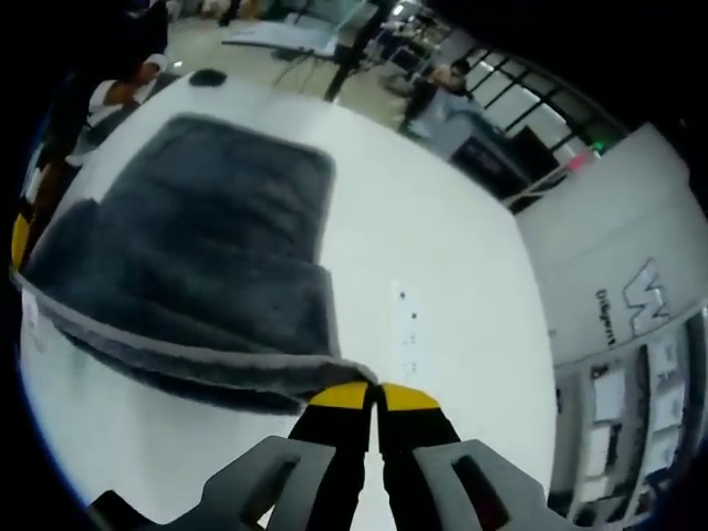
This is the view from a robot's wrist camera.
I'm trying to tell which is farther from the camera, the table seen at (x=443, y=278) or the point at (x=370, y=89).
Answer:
The point at (x=370, y=89).
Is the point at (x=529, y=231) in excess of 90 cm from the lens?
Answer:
Yes.
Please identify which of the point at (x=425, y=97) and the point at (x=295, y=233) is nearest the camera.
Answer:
The point at (x=295, y=233).
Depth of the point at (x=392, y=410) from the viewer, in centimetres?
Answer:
7.9 cm.
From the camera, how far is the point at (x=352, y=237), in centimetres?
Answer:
32.0 cm.
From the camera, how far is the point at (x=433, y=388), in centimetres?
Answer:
28.5 cm.
